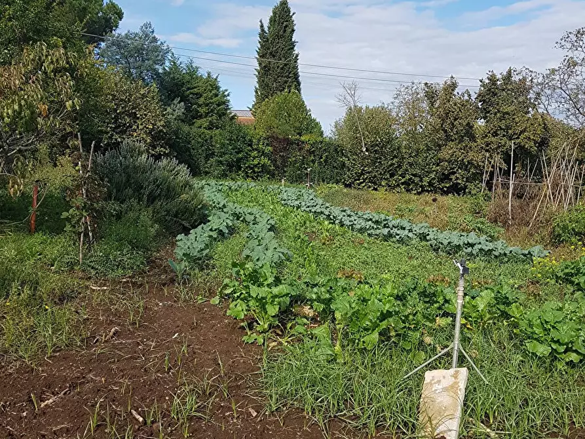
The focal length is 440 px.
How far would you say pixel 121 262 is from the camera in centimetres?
500

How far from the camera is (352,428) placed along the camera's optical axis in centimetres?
262

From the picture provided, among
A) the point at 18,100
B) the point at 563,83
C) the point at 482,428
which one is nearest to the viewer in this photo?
the point at 482,428

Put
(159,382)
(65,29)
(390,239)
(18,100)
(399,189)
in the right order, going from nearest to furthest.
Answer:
(159,382), (18,100), (390,239), (65,29), (399,189)

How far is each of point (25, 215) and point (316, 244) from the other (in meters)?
4.36

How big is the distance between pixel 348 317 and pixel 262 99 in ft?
99.1

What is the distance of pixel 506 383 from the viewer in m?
2.80

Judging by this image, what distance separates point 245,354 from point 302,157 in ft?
49.5

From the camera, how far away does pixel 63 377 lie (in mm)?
3055

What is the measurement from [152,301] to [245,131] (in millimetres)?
14411

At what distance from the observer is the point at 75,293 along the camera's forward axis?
168 inches

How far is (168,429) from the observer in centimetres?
260

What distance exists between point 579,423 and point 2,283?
4.76 m

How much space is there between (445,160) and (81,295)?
13604mm

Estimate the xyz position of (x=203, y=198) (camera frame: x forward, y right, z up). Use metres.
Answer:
(8.40, -1.72, 0.40)

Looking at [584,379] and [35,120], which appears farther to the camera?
[35,120]

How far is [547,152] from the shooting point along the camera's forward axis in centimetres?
1276

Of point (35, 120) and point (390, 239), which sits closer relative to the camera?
point (35, 120)

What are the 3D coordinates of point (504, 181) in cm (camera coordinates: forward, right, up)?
(950, 463, 84)

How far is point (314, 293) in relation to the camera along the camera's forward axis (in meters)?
3.51

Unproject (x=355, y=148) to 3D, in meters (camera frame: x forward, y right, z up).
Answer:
(17.03, 2.46, 2.78)

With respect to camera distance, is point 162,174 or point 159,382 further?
point 162,174

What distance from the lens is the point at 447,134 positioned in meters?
14.8
